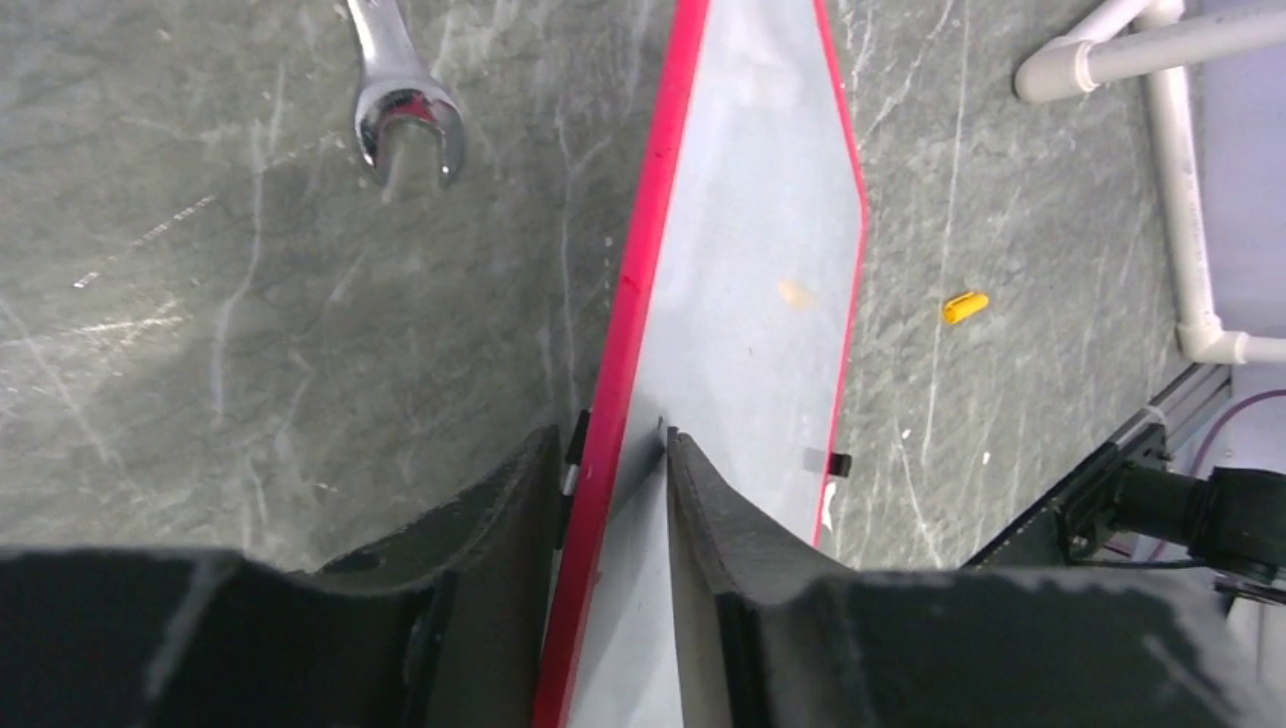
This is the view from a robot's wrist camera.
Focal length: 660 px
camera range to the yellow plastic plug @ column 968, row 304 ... 46 cm
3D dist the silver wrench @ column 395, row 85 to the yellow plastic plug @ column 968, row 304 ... 40 cm
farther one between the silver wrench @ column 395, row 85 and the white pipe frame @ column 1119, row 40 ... the white pipe frame
